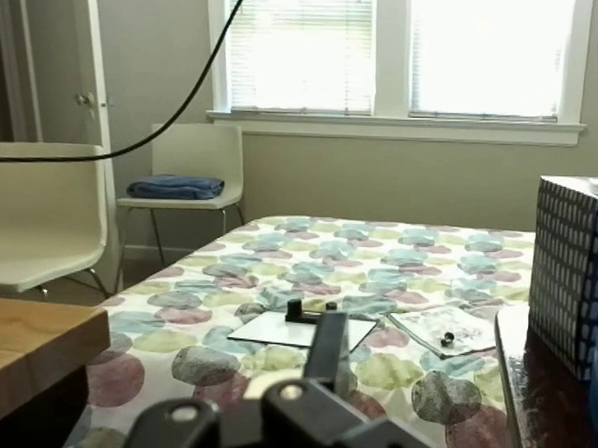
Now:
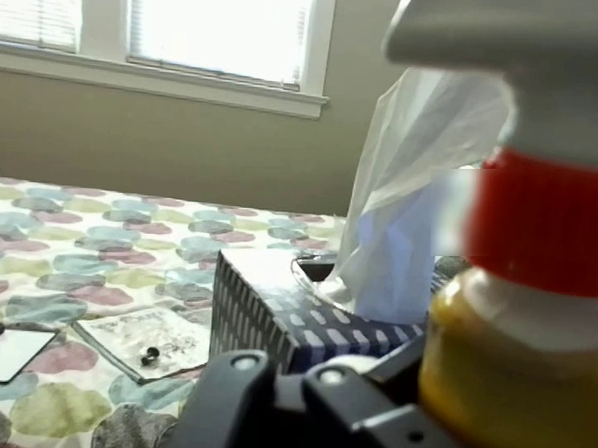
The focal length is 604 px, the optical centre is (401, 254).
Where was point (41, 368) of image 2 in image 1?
[371, 344]
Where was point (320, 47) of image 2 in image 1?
[576, 79]
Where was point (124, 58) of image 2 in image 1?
[407, 114]
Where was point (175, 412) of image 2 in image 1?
[471, 378]
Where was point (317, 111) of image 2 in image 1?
[575, 138]
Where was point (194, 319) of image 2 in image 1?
[478, 315]
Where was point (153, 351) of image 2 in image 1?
[449, 335]
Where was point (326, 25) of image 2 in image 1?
[582, 57]
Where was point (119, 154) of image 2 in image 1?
[403, 195]
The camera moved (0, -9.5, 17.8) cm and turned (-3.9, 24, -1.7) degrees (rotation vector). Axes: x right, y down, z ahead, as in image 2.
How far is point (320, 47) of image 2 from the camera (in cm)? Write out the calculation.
Match in image 1: (576, 79)
Lens distortion: small
Corrected for the turn = (576, 79) rotated by (3.9, -24, 1.7) degrees = (324, 41)
Shift in y = 41 - 47 = -6 px, too small to triangulate
Depth by eye ≈ 282.8 cm
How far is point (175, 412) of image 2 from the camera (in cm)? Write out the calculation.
Match in image 1: (471, 378)
Lens distortion: small
Corrected for the turn = (471, 378) rotated by (3.9, -24, 1.7) degrees = (209, 338)
Shift in y = 338 - 412 = -74 px
Pixels from centre = 338 - 254 = 84 px
Depth = (focal length × move down - pixels from centre × move ahead) / shift = (604 × (-9.5) - 84 × 17.8) / (-74) = (-5738 - 1495.2) / (-74) = -7233.2 / (-74) = 97.7 cm
